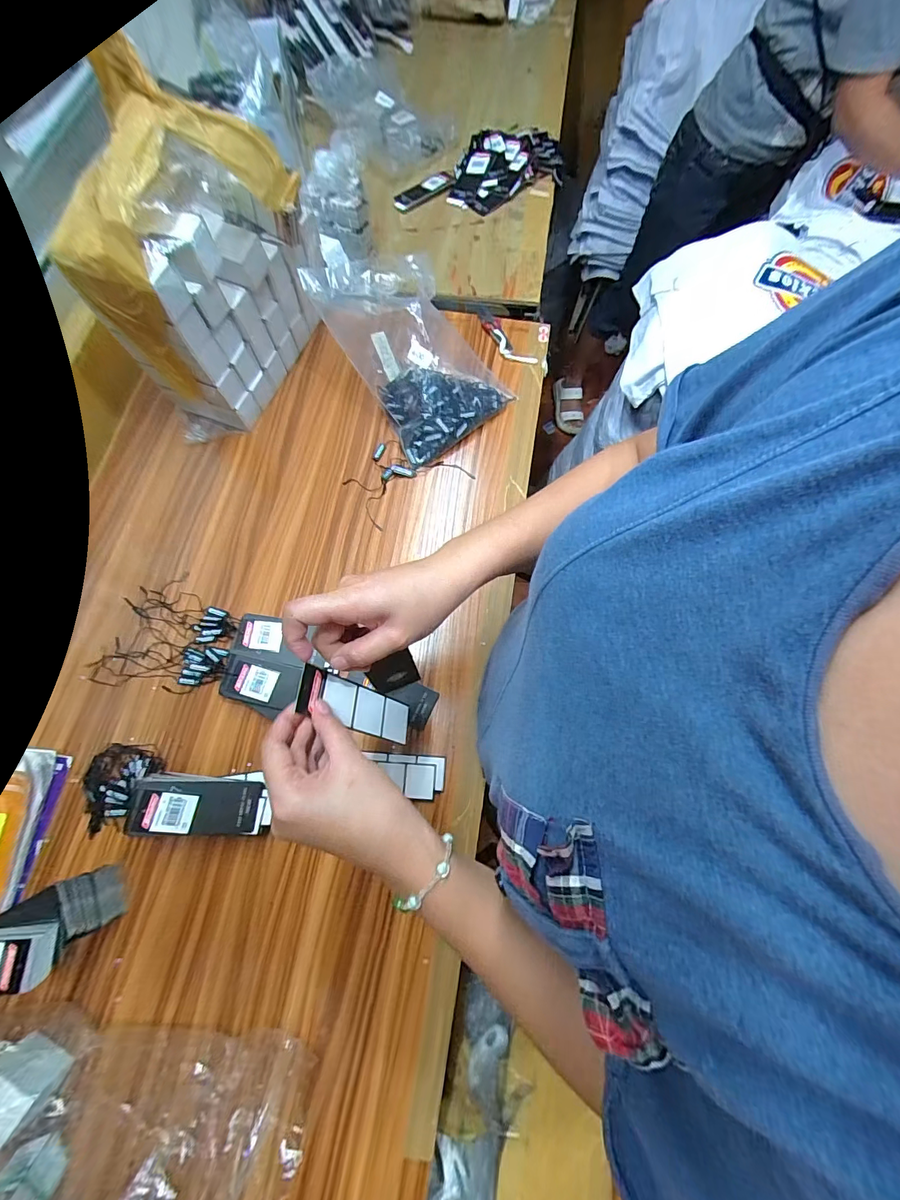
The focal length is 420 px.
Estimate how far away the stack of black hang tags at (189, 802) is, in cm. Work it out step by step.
Opposite edges: (129, 806), (270, 805)
Real size ≈ 14.6 cm
Apparent size = √((270 − 129)² + (806 − 805)²) = 141 px
Depth = focal length × real size / apparent size = 420 × 14.6 / 141 = 43.5 cm
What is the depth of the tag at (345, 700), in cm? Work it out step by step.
Opposite edges: (299, 687), (408, 722)
Real size ≈ 9.4 cm
Apparent size = √((408 − 299)² + (722 − 687)²) = 114 px
Depth = focal length × real size / apparent size = 420 × 9.4 / 114 = 34.6 cm
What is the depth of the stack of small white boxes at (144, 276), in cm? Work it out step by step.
Opposite edges: (86, 170), (287, 371)
Real size ≈ 35.1 cm
Apparent size = √((287 − 86)² + (371 − 170)²) = 284 px
Depth = focal length × real size / apparent size = 420 × 35.1 / 284 = 51.9 cm
